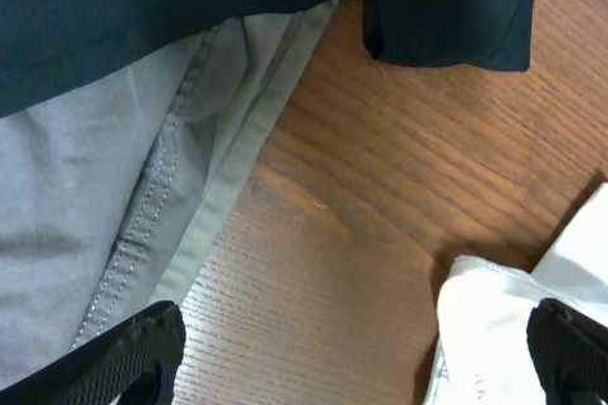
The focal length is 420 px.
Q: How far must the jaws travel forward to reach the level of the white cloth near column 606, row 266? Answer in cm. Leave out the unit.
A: 14.4
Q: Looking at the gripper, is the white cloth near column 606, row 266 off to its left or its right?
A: right
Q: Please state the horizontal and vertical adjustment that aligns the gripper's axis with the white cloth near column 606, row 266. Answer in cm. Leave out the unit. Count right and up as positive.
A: (16.1, -9.9)
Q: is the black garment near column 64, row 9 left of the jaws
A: Yes.
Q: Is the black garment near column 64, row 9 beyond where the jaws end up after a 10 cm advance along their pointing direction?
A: No.
